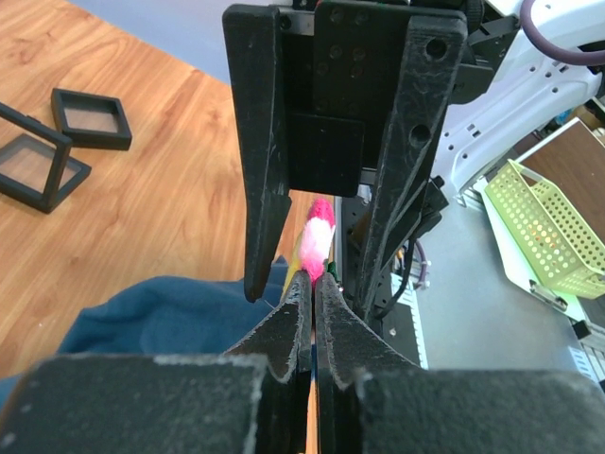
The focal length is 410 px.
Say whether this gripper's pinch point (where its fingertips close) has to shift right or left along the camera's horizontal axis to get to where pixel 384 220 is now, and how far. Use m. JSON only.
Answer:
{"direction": "right", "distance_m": 0.029}

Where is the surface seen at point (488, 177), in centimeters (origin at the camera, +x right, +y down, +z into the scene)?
(43.0, -11.5, 92.6)

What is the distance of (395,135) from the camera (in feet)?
0.541

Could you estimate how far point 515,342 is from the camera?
607 millimetres

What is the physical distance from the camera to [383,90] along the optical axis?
7.09 inches

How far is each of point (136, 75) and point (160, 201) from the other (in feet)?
0.761

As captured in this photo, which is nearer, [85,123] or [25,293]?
[25,293]

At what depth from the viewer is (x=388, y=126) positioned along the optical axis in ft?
0.553

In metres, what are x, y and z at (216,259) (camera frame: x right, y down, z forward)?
(-0.090, 0.035, 0.437)

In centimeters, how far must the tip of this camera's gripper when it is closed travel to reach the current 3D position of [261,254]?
3.5

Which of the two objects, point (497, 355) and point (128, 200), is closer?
point (128, 200)

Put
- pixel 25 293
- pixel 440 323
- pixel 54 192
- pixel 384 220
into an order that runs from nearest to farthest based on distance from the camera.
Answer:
1. pixel 384 220
2. pixel 25 293
3. pixel 54 192
4. pixel 440 323

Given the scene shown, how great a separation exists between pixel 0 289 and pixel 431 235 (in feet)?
1.908

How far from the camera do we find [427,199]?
456 millimetres

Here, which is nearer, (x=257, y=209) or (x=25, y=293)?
(x=257, y=209)

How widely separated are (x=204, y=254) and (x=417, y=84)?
32.3cm

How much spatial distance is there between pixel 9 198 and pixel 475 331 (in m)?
0.578

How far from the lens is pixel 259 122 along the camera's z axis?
17.3cm

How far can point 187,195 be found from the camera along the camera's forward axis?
0.476 metres

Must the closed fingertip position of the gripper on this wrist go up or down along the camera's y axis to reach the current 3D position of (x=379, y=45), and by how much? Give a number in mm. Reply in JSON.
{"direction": "up", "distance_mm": 93}

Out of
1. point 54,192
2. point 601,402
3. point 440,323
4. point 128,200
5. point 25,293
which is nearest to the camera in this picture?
point 601,402

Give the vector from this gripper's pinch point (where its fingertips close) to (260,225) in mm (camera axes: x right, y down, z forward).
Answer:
(-22, -19, 25)

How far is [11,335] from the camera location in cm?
30.2

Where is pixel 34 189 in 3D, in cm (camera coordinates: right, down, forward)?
(-24.6, -3.4, 38.2)

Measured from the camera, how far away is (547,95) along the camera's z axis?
41.6cm

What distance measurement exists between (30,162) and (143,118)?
15.8 cm

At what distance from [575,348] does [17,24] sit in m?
0.964
